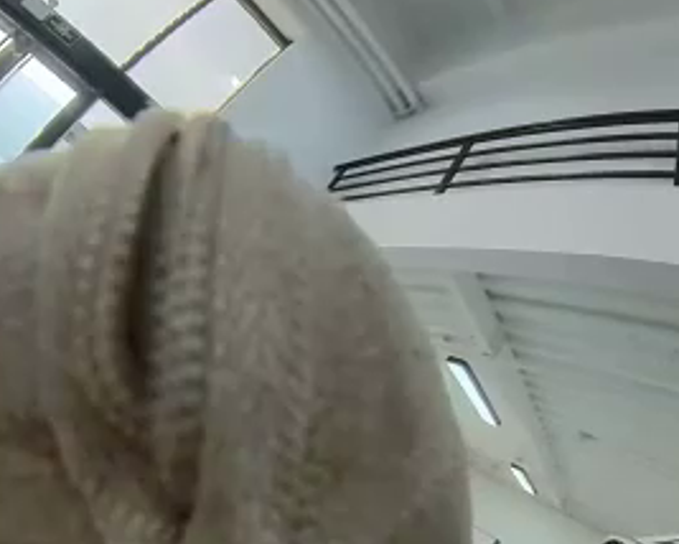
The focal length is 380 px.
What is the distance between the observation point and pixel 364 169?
13.213 ft

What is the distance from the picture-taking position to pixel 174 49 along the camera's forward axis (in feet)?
11.418

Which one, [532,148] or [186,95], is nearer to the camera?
[532,148]

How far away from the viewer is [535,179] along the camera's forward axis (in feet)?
7.481

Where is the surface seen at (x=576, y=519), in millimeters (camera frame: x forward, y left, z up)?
(4325, -3434, -3185)

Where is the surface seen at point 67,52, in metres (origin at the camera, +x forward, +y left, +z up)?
(2.778, 2.256, 2.086)

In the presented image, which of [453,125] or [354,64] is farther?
[354,64]

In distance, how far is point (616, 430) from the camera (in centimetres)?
271.7

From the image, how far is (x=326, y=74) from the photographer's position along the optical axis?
13.777 feet

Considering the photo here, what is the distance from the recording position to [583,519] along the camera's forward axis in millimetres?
4365

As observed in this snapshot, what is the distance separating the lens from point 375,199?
328.2 centimetres

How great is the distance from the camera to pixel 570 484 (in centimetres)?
405.7

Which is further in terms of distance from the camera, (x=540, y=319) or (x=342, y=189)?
(x=342, y=189)

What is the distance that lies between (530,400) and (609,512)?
2.239 m

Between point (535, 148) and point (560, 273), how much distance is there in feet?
3.674

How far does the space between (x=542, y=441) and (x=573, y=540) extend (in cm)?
201.2

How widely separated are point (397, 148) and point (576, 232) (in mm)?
2403

